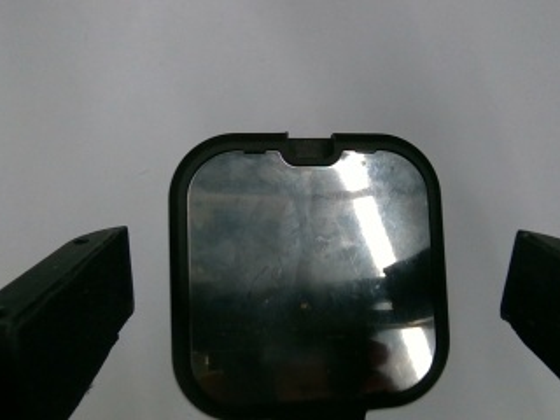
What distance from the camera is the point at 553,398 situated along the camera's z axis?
0.206 metres

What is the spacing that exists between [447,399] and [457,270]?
0.067 m

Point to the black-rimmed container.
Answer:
(307, 270)

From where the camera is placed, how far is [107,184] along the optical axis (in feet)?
0.593

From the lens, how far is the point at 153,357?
17.9 centimetres

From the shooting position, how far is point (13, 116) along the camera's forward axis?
177mm

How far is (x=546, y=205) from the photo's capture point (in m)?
0.214

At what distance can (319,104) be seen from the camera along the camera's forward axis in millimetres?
198

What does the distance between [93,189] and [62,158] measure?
21 mm

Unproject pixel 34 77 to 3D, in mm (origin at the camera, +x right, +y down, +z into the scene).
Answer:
(-117, -63, 179)

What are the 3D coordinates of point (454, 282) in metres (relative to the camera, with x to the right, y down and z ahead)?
(0.093, 0.039, 0.202)

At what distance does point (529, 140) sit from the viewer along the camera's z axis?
8.48 inches

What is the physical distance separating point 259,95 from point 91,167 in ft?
0.293

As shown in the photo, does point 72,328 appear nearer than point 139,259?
Yes

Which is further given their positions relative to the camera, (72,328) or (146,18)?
(146,18)

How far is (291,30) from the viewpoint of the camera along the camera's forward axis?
7.83 inches

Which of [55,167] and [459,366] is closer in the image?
[55,167]

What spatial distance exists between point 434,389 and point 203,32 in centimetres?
21.9
